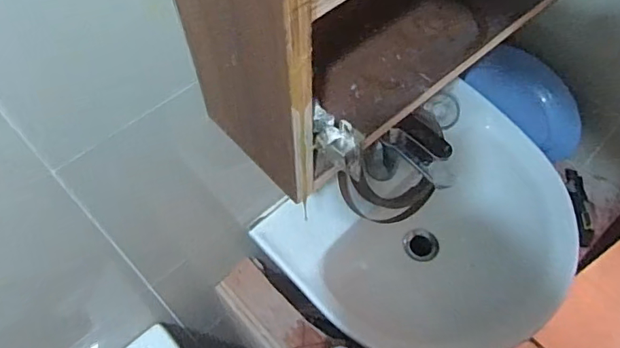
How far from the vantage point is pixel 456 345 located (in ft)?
2.48

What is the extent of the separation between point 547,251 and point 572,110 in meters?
0.23

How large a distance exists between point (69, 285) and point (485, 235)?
666 mm

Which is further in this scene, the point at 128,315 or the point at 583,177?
the point at 583,177

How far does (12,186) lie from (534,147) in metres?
0.81

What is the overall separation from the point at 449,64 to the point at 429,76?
31 millimetres

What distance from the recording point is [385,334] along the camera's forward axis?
0.78 metres

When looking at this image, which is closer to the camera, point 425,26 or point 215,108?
point 215,108

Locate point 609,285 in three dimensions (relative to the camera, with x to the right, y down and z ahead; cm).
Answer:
(90.0, 33.3, 151.9)

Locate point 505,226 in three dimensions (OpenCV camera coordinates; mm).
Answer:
(330, 88, 851)

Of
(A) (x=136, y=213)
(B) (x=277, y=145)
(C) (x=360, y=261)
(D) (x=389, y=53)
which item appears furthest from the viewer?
(C) (x=360, y=261)

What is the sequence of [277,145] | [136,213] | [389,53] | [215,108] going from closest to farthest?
[277,145] < [215,108] < [389,53] < [136,213]

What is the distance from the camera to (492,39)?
0.55 meters

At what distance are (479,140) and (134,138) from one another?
22.99 inches

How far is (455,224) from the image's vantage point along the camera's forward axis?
2.903 ft

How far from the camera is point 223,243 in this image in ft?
2.84

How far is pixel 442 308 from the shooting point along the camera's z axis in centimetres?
81.0

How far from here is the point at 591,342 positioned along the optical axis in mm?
1469

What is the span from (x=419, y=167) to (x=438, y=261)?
0.712 ft

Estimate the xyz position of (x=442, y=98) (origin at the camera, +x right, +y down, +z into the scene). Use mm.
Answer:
(233, -133, 875)

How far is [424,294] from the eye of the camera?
0.83 meters

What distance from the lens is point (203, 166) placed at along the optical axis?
0.83 metres
